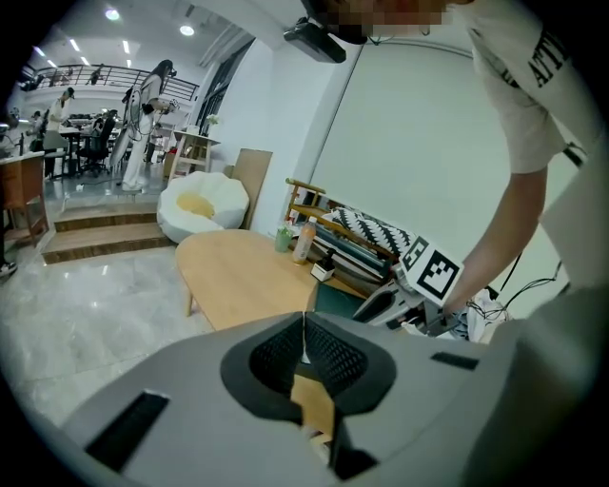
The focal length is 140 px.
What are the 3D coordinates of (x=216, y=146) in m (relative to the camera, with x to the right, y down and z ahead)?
(-1.452, -1.568, 1.885)

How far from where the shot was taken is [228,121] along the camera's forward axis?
1648 millimetres

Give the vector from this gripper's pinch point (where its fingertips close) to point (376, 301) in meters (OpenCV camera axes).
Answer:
(0.132, 0.062, 0.144)

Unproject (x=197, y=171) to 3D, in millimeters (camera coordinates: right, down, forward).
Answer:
(-1175, -773, 1263)

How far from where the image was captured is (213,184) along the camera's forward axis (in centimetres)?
131.5

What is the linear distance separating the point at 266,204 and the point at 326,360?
134.5cm

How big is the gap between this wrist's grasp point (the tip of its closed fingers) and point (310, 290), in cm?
42.2

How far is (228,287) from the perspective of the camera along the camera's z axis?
0.385 metres

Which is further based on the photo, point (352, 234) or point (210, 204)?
point (210, 204)

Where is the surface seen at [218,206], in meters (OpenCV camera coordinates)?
(-0.857, -0.351, 1.277)

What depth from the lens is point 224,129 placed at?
5.672 ft

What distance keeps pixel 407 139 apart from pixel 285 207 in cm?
107.8

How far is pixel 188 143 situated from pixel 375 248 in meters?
2.546

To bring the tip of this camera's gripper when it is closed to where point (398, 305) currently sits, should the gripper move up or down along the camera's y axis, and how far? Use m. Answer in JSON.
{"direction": "down", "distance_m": 0.046}

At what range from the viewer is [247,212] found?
4.630 ft

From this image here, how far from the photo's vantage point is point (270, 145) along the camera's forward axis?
1.199 metres

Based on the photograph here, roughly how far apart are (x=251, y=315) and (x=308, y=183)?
117.4 cm

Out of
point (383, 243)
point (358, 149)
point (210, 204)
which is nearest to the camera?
point (383, 243)

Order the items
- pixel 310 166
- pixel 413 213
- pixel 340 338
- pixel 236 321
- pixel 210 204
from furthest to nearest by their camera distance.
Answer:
1. pixel 210 204
2. pixel 310 166
3. pixel 413 213
4. pixel 236 321
5. pixel 340 338

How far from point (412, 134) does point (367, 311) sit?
1180 millimetres

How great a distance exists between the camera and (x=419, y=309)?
175 mm

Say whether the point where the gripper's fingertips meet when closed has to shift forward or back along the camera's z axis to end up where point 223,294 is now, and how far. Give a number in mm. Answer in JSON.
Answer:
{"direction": "forward", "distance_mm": 246}

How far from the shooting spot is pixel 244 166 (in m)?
1.423

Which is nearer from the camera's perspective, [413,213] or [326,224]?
[326,224]

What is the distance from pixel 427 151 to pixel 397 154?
214mm

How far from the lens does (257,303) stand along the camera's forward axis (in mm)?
376

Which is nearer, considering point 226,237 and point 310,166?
point 226,237
